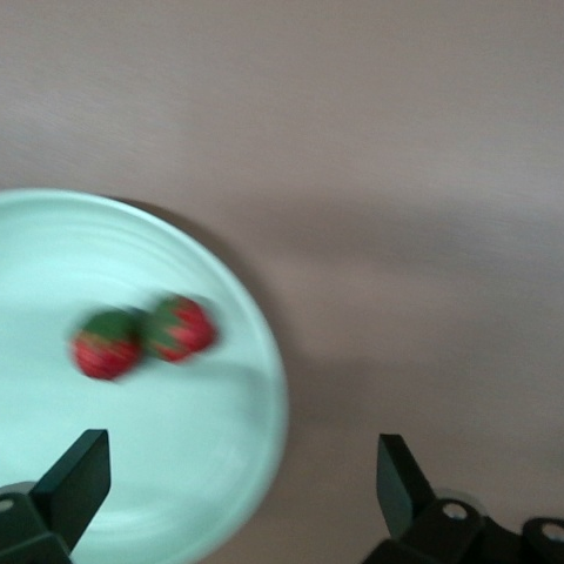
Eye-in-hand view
Right now, the small red strawberry at (106,346) is 84 mm from the gripper tips.
